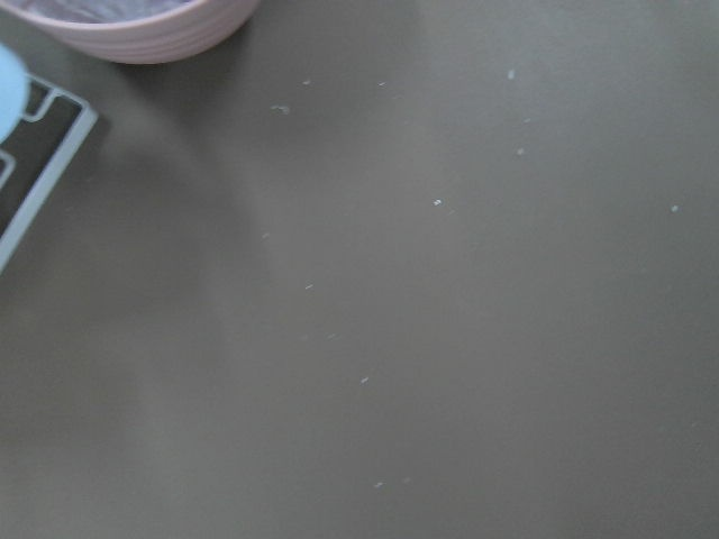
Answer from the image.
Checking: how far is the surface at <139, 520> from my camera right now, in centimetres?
32.4 centimetres.

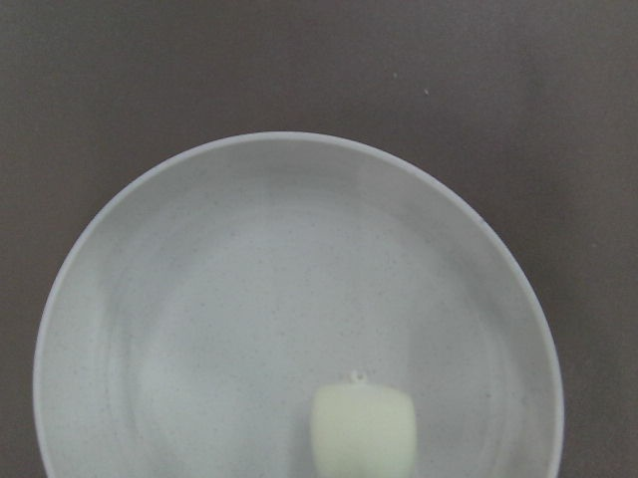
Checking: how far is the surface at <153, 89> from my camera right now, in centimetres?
20.7 centimetres.

